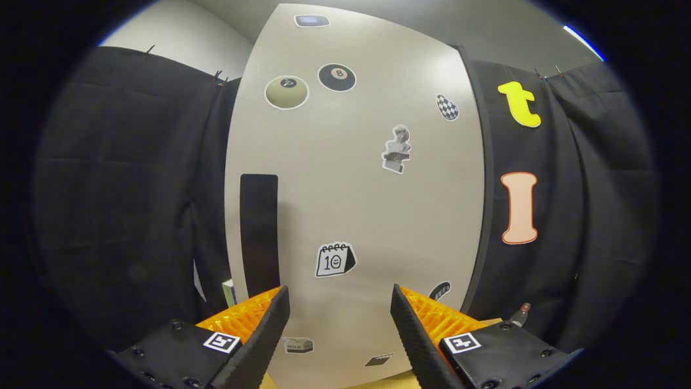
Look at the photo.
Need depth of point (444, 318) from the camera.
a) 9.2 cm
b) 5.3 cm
a) 9.2 cm
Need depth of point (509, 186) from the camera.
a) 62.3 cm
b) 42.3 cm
a) 62.3 cm
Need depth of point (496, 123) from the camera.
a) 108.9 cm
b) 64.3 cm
b) 64.3 cm
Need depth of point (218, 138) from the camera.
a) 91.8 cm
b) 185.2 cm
a) 91.8 cm
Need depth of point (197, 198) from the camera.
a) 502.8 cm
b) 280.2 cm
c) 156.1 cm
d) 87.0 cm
d) 87.0 cm
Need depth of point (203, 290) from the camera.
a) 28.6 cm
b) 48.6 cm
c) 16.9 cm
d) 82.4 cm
d) 82.4 cm
